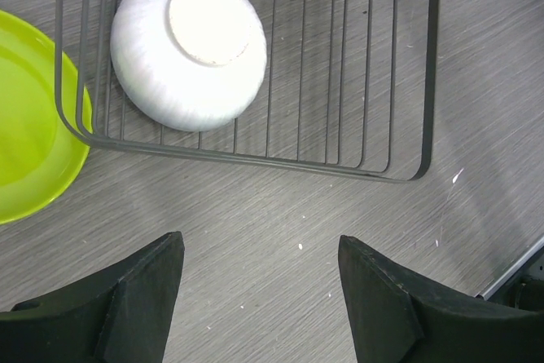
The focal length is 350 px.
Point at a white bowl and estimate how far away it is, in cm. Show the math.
Location: (187, 44)
Endpoints: (113, 65), (265, 65)
Apparent size = 265 - 113 = 152 px
Physical size ≈ 10.2 cm
Depth = focal length × physical size / apparent size = 350 × 10.2 / 152 = 23.5 cm
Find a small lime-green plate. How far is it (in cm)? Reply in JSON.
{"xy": [2, 155], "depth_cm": 25.1}
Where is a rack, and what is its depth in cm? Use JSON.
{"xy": [326, 134], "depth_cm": 35.4}
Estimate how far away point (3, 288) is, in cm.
25.4
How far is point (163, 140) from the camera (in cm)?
29.2
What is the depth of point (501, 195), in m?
0.469
